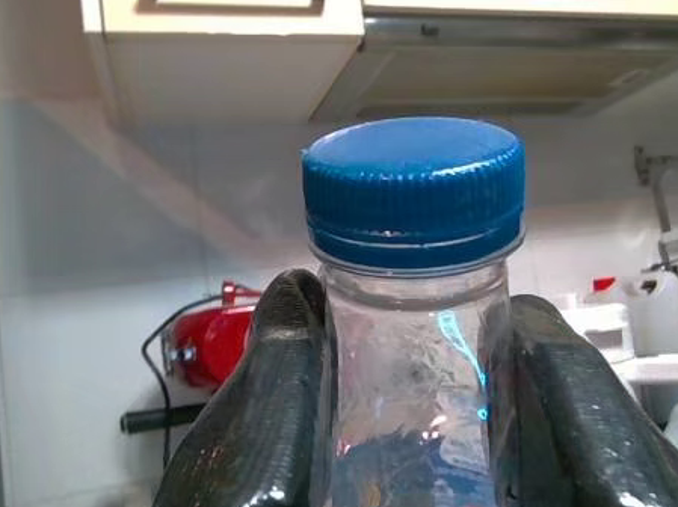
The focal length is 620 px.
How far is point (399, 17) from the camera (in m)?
0.716
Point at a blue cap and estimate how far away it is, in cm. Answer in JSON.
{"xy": [412, 190], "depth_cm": 7.0}
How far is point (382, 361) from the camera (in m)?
0.083
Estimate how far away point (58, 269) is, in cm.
83.8
